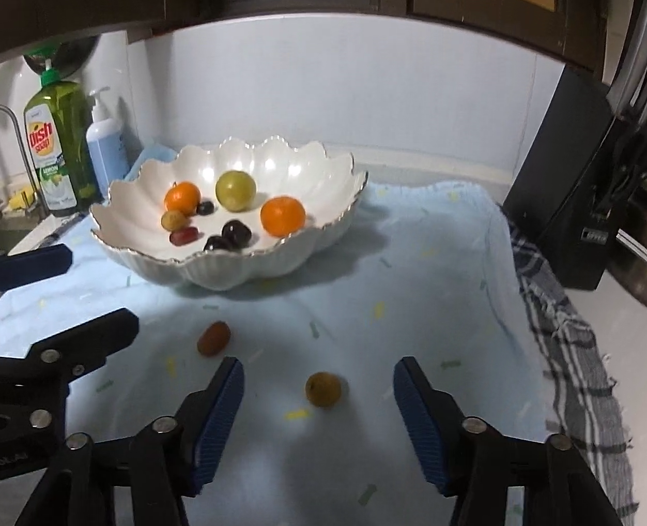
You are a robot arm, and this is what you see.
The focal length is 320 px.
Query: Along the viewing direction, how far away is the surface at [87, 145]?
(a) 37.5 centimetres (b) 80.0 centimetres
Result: (a) 37.5 centimetres
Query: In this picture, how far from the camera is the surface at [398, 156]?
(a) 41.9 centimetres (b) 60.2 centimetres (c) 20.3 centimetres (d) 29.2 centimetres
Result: (a) 41.9 centimetres
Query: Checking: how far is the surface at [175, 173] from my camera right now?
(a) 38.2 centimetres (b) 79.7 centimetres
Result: (a) 38.2 centimetres
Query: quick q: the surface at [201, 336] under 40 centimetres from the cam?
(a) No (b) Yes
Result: (b) Yes
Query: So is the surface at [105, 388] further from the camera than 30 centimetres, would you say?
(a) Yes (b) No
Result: (b) No
